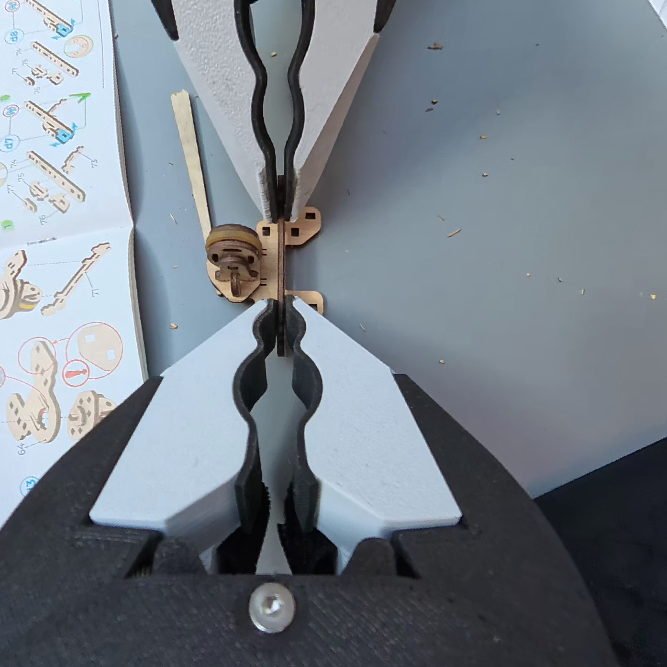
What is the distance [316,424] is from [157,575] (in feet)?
0.132

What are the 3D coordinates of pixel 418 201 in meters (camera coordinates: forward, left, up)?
(0.178, -0.035, 0.058)

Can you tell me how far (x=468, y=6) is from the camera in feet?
0.675

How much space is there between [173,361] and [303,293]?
0.061 m

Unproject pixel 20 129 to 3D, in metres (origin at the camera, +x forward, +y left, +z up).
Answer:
(0.163, 0.147, 0.095)

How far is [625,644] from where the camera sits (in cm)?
12.7

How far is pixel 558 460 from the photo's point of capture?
0.157 metres

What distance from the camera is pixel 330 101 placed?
0.414 feet

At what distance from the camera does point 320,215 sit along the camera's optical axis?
172 mm

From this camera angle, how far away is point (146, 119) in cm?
17.6

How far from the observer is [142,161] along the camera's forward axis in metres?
0.171

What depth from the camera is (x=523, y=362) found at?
16.5 cm

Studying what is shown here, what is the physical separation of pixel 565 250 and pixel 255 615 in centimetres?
18.2

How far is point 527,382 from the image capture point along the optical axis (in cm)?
16.4

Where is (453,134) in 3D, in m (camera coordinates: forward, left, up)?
(0.188, -0.052, 0.091)
